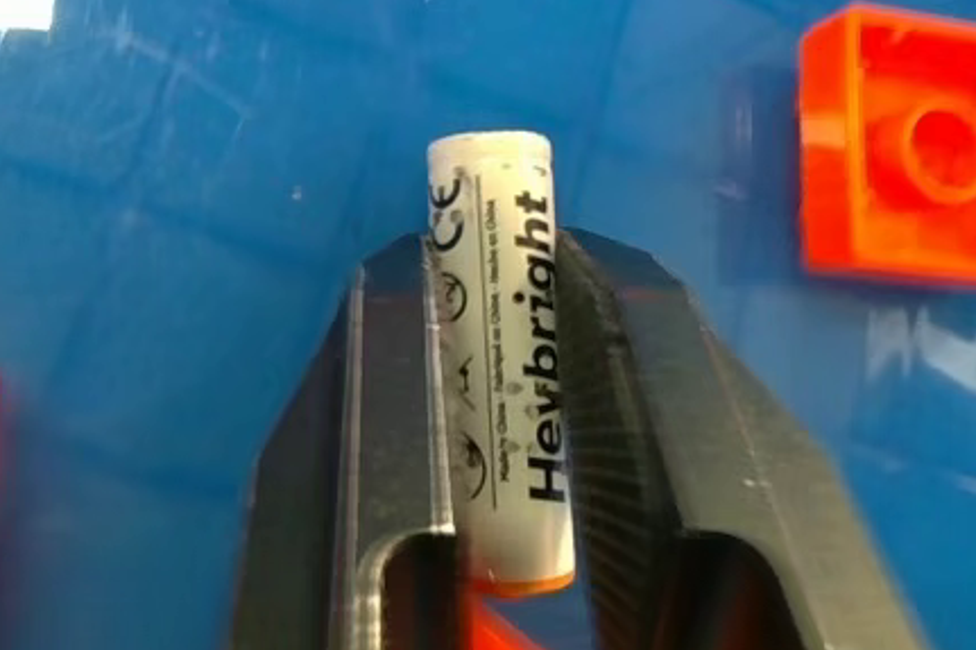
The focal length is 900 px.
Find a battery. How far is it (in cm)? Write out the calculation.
Location: (497, 349)
Edge pixels: (485, 132), (511, 593)
Size in the image = √((511 - 485)² + (593 - 132)²) = 462 px
Real size ≈ 4.9 cm
Depth = focal length × real size / size in the image = 900 × 4.9 / 462 = 9.5 cm
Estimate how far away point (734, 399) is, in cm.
6.9
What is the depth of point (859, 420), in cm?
13.1
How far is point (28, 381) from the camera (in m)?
0.113
